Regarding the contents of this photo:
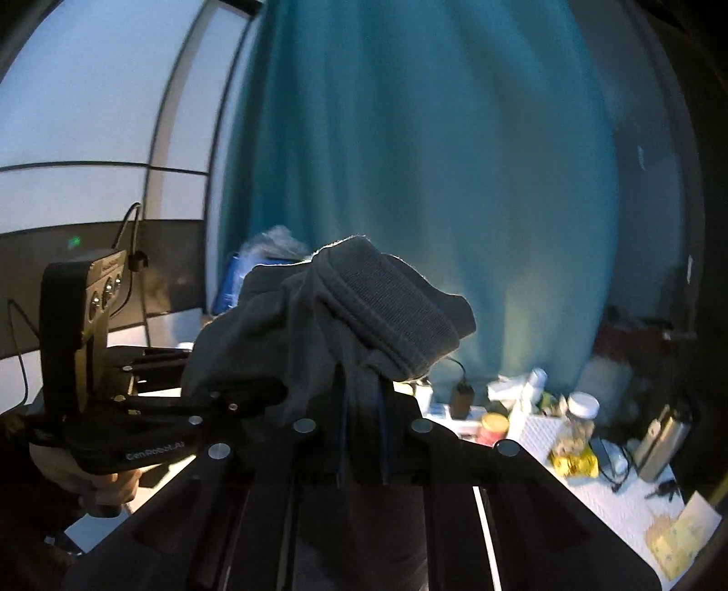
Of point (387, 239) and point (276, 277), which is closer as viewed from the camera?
point (276, 277)

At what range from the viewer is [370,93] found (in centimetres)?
49.6

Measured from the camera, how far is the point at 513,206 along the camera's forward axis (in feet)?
1.305

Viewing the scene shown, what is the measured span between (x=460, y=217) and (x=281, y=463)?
1.558 feet

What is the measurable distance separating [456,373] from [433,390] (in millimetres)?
67

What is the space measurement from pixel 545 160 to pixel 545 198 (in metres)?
0.064

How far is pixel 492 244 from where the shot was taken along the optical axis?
438 millimetres

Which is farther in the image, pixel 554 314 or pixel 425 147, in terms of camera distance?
pixel 425 147

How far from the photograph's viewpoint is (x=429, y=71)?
40.1cm

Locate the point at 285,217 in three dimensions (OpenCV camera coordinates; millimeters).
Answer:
(-203, -210, 708)

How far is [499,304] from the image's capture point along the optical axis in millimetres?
462

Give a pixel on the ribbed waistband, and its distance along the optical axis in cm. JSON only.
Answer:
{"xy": [391, 309], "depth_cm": 10.7}

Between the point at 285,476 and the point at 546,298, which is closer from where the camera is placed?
the point at 285,476

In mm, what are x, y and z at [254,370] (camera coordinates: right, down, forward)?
(-59, 41, 144)

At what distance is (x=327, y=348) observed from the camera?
115 mm

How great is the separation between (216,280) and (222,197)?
0.720ft

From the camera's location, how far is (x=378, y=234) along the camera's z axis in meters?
0.564

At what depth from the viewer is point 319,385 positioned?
0.369 ft
